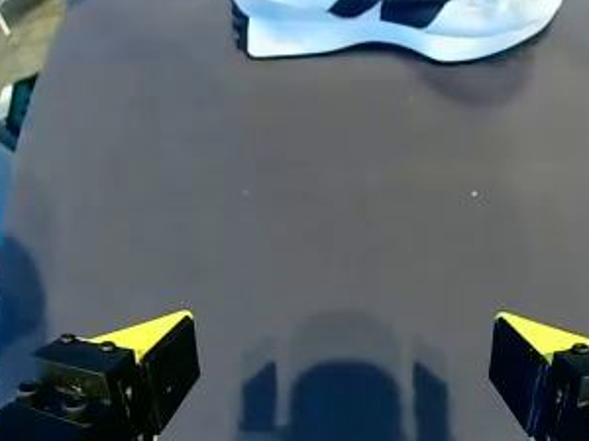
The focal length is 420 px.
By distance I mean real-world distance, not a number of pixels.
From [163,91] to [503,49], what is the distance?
295 millimetres

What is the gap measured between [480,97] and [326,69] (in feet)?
0.41

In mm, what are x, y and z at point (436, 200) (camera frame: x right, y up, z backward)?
(97, 12, -271)

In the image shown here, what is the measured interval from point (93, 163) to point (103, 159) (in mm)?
10

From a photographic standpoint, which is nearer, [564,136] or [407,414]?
[407,414]

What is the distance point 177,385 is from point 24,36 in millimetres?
2066

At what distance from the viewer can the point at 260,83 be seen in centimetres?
31.7

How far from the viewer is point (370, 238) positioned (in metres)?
0.27

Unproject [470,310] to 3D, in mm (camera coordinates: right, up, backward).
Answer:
(112, -61, -247)

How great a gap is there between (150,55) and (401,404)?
348mm

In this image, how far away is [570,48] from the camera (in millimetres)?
292

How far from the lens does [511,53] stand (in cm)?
29.7

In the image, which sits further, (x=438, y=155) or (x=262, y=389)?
(x=438, y=155)

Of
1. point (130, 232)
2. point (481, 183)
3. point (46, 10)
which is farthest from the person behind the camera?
point (46, 10)

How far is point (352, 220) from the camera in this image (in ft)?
0.90

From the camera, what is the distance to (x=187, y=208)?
0.29m

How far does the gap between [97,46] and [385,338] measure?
0.37m

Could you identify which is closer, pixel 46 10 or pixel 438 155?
pixel 438 155

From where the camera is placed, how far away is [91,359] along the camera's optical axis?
3.08 inches

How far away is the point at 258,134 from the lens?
303 mm

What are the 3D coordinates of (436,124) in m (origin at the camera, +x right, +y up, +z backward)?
(0.105, 0.070, -0.287)

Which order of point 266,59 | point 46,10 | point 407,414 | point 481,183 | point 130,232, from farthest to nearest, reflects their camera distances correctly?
point 46,10 → point 266,59 → point 130,232 → point 481,183 → point 407,414

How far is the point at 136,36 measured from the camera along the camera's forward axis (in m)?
0.35
